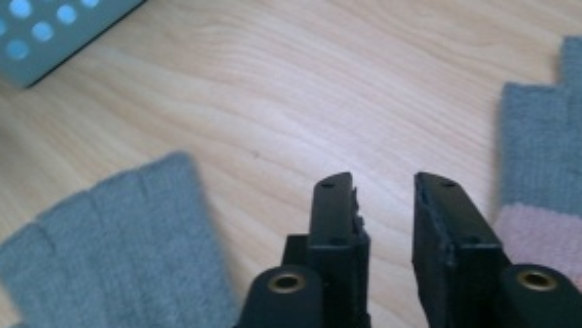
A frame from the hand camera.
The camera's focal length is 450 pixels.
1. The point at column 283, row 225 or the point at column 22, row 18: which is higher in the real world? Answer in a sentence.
It's the point at column 22, row 18.
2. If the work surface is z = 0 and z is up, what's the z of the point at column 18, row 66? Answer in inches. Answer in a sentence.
It's 0.6 inches up.
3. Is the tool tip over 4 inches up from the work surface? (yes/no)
No
